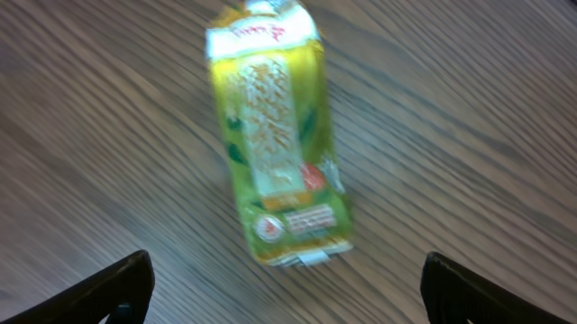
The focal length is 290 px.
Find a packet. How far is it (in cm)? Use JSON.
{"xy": [265, 53], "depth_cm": 14.8}
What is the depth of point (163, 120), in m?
0.185
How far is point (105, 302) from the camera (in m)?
0.071
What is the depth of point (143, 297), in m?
0.090
